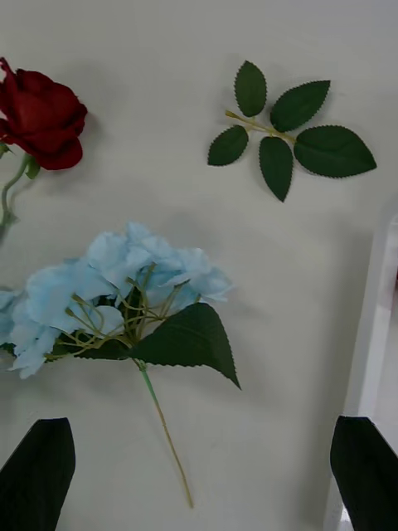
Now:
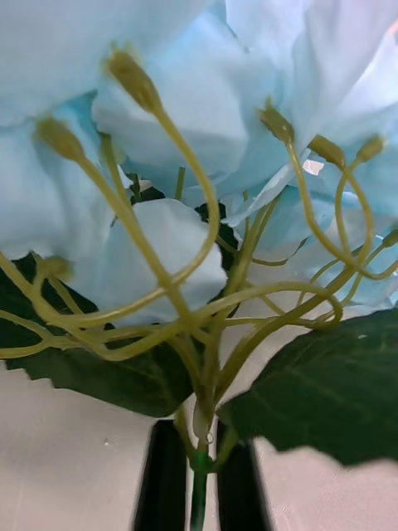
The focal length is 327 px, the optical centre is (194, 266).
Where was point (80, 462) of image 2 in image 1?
[106, 380]
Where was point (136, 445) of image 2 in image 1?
[124, 371]
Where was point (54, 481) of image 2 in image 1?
[99, 388]
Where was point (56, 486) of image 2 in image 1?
[100, 389]
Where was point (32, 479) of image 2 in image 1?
[92, 388]
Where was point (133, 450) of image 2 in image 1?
[124, 373]
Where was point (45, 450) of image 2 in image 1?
[93, 378]
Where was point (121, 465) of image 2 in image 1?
[121, 379]
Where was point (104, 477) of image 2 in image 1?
[116, 384]
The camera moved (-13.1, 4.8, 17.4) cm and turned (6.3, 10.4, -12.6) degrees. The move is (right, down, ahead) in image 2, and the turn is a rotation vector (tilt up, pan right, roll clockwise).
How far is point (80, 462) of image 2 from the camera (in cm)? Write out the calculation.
Match in image 1: (106, 380)
Lens distortion: small
Corrected for the turn = (106, 380) rotated by (-6.3, -10.4, 12.6) degrees = (2, 401)
Shift in x = 2 - 80 = -78 px
Pixels from centre = 2 - 194 = -192 px
Depth = (focal length · move right - pixels from centre · move ahead) / shift = (327 · (-13.1) - (-192) · 17.4) / (-78) = (-4283.7 - (-3340.8)) / (-78) = -942.9 / (-78) = 12.1 cm
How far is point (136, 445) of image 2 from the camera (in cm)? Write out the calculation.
Match in image 1: (124, 371)
Lens distortion: small
Corrected for the turn = (124, 371) rotated by (-6.3, -10.4, 12.6) degrees = (26, 394)
Shift in x = 26 - 136 = -110 px
Pixels from centre = 26 - 194 = -168 px
Depth = (focal length · move right - pixels from centre · move ahead) / shift = (327 · (-13.1) - (-168) · 17.4) / (-110) = (-4283.7 - (-2923.2)) / (-110) = -1360.5 / (-110) = 12.4 cm
